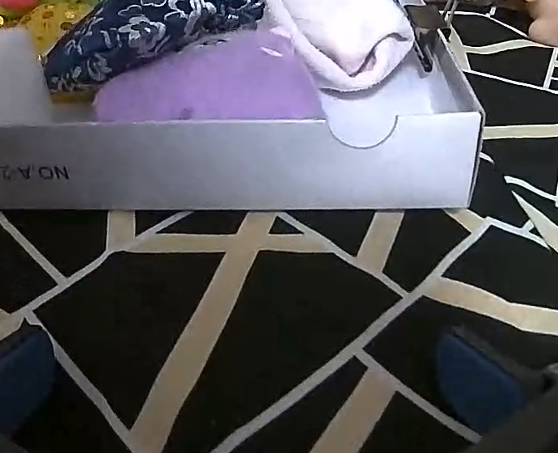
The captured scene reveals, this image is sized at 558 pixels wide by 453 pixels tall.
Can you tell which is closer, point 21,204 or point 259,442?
point 259,442

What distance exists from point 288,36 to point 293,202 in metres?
0.072

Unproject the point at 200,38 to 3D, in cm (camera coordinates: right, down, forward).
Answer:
(-2.8, -6.9, 21.3)

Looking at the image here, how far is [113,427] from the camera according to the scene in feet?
0.460

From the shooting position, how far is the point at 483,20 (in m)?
0.354

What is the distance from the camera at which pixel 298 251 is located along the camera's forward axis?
0.190 metres

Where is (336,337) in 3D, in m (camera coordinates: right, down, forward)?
(0.016, 0.031, 0.164)

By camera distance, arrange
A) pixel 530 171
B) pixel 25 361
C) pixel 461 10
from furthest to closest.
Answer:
pixel 461 10
pixel 530 171
pixel 25 361

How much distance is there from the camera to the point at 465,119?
0.566 feet

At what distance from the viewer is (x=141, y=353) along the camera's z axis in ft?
0.521

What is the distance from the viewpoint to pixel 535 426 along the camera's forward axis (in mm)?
71

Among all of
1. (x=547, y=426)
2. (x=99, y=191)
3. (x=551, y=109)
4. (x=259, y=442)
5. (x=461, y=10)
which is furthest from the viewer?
(x=461, y=10)

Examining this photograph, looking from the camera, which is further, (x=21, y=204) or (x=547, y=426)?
(x=21, y=204)

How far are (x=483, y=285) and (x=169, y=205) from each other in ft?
0.343

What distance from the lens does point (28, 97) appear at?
206 mm

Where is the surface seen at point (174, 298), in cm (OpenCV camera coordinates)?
(-3.1, 2.1, 17.5)

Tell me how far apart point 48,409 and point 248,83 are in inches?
4.74

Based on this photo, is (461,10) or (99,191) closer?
(99,191)

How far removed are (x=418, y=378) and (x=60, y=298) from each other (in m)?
0.106

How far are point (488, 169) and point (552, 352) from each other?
0.089 metres

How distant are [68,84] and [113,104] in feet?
0.095

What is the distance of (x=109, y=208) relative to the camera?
200 mm

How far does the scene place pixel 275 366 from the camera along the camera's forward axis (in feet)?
0.515
